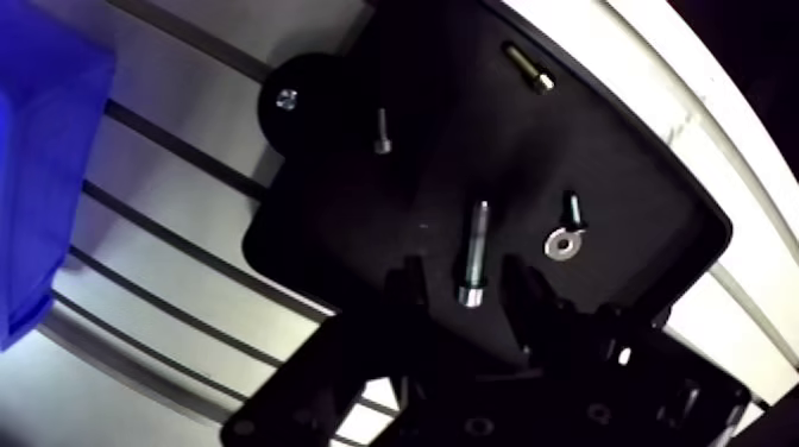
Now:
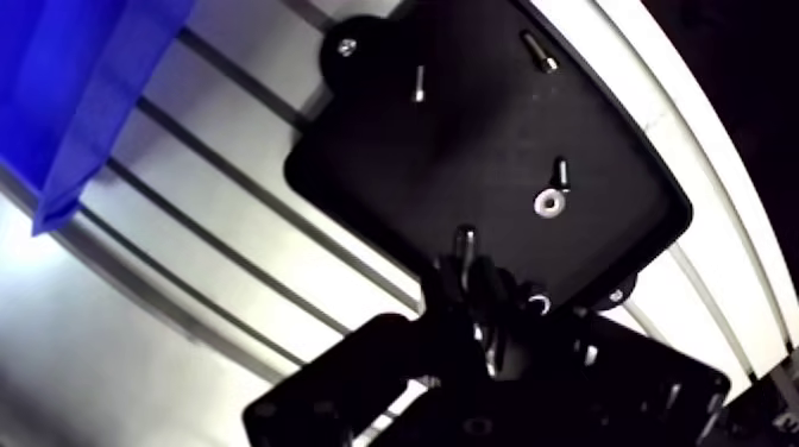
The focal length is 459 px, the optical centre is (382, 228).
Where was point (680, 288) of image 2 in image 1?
[720, 304]
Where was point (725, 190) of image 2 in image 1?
[765, 191]
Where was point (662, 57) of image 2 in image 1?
[682, 49]
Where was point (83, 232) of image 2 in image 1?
[66, 319]
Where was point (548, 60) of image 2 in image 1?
[541, 76]
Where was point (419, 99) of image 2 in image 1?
[385, 150]
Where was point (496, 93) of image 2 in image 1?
[481, 126]
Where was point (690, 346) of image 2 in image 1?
[734, 359]
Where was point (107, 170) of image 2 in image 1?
[72, 258]
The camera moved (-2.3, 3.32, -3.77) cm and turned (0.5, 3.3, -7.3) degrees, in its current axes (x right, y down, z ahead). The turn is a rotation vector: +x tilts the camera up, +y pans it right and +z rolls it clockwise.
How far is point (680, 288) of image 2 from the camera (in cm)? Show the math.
Same point in image 1: (720, 304)
Lens distortion: too large to triangulate
Depth by eye ≈ 27.5 cm
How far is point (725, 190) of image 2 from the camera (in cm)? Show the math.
Same point in image 1: (765, 191)
Lens distortion: too large to triangulate
Depth by eye ≈ 24.0 cm
